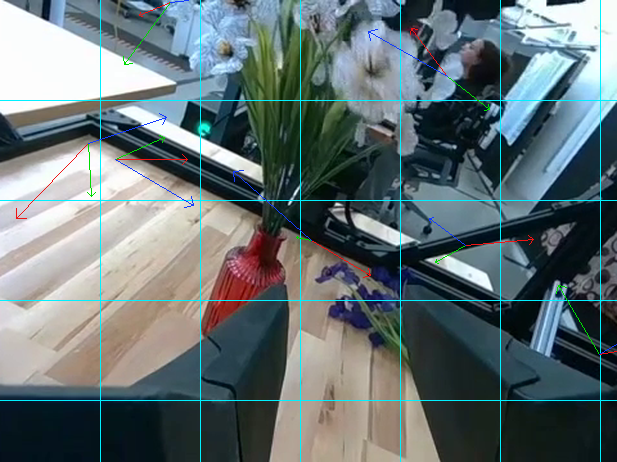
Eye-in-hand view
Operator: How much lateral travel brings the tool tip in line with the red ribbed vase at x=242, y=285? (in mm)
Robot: 67 mm left.
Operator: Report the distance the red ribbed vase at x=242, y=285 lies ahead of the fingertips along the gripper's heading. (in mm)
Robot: 205 mm.
